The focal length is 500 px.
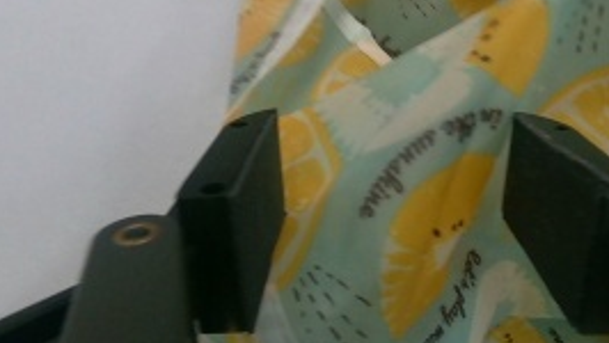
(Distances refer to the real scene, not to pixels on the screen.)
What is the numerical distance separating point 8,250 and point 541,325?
17.6cm

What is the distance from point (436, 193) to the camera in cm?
9.9

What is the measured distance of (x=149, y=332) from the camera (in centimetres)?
5.9

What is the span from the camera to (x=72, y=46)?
23.1 centimetres

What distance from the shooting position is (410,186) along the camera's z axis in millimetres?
99

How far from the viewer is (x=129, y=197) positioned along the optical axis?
192 millimetres

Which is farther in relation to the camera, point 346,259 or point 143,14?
point 143,14

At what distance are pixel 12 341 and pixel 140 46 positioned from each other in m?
0.18

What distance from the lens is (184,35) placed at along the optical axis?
0.771ft

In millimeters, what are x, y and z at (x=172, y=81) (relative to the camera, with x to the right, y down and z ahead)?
(-56, -39, 221)

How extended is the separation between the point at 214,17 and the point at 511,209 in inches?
7.19

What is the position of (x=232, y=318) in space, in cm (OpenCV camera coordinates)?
(-1.1, 2.4, 8.2)

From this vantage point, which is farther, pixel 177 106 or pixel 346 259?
pixel 177 106

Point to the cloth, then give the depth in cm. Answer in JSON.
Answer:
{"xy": [426, 232], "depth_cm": 10.0}

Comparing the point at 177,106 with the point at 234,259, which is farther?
the point at 177,106

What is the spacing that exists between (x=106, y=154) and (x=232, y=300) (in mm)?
140

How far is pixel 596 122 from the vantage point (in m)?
0.13

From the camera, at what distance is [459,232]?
10.5 centimetres
